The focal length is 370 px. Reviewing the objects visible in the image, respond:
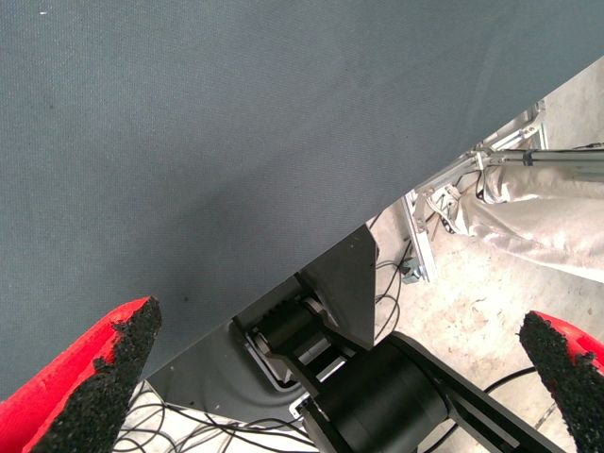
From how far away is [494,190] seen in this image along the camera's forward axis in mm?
1358

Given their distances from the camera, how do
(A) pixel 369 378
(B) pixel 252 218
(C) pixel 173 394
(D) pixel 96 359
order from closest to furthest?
(D) pixel 96 359 → (B) pixel 252 218 → (A) pixel 369 378 → (C) pixel 173 394

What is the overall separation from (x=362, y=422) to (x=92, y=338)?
42.5 centimetres

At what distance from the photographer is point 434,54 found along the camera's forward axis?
222 millimetres

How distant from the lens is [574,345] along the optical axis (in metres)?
0.08

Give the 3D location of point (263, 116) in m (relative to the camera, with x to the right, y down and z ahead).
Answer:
(-0.022, -0.057, 0.184)

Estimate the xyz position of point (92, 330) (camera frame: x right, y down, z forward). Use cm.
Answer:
(-4.6, 2.1, 7.7)

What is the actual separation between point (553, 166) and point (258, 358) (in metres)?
1.01

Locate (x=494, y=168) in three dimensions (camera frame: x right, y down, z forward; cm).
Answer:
(68.3, -22.6, 133.5)

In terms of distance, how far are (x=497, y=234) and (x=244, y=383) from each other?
3.113 ft

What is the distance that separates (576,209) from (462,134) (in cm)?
103.5

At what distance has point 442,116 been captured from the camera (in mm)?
233

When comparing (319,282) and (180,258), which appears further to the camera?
(319,282)

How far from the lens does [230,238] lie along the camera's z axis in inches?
7.38

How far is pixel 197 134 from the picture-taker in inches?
6.76

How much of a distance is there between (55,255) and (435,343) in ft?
5.16

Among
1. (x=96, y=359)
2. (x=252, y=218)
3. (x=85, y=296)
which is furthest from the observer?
(x=252, y=218)

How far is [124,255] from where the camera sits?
0.17m

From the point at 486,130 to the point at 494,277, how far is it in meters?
1.55

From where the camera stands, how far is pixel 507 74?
25.1 cm

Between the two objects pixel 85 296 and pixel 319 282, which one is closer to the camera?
pixel 85 296

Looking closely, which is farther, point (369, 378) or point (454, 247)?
point (454, 247)

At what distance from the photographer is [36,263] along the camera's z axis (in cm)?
15.2
